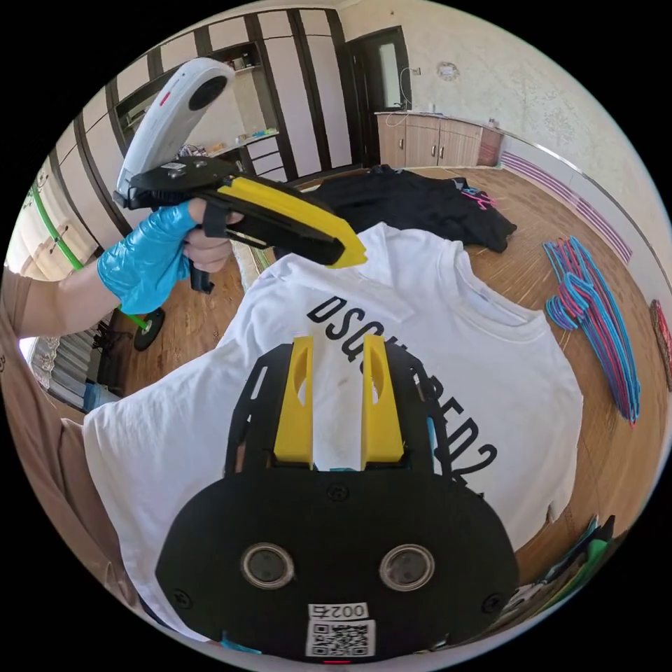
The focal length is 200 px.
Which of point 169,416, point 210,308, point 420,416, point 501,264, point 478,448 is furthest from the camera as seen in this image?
point 210,308

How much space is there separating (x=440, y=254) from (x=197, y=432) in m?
0.425

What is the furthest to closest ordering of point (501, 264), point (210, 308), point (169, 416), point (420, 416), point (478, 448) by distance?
point (210, 308) > point (501, 264) > point (169, 416) > point (478, 448) > point (420, 416)

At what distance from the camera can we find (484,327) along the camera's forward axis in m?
0.220

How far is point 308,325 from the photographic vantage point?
0.249m

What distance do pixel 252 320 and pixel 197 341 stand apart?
101.2 centimetres

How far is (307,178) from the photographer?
200.6 cm

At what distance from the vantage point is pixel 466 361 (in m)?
0.203

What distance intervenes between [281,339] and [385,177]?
2.107 ft

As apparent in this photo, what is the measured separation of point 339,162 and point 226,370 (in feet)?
9.825

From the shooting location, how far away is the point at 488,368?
19.4 cm

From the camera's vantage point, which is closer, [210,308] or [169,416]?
[169,416]

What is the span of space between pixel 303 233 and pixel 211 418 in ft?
0.715

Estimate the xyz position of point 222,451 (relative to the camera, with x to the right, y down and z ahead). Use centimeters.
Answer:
(-12.7, 12.2, 17.5)

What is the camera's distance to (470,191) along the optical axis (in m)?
0.475

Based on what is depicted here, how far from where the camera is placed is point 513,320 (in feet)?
0.719

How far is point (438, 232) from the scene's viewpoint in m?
0.317

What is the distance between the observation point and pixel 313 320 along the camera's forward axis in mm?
251

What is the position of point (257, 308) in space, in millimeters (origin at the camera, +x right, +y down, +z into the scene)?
(-120, -48, 277)

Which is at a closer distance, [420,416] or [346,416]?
[420,416]

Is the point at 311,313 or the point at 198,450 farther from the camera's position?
the point at 311,313

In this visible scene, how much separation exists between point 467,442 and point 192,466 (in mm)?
297

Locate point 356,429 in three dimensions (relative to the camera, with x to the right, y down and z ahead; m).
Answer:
(0.018, 0.087, 0.182)
